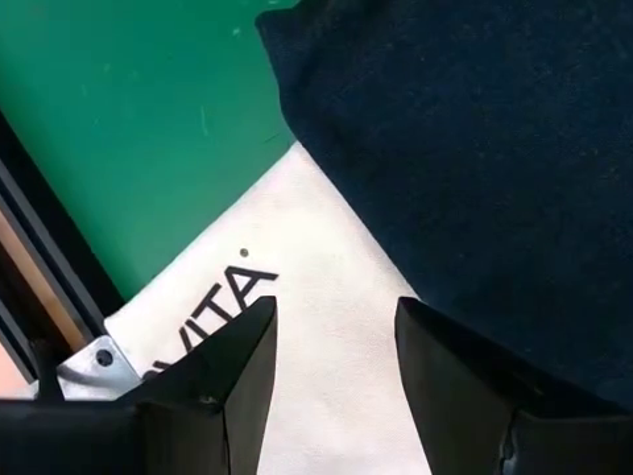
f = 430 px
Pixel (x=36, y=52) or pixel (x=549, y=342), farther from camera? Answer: pixel (x=36, y=52)
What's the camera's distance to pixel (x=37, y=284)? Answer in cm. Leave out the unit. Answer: 21.5
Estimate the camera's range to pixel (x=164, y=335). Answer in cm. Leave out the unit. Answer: 20.0
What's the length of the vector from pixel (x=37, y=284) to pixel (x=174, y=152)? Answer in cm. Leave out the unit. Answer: 10.7
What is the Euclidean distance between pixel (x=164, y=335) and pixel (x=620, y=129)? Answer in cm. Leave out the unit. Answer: 20.1
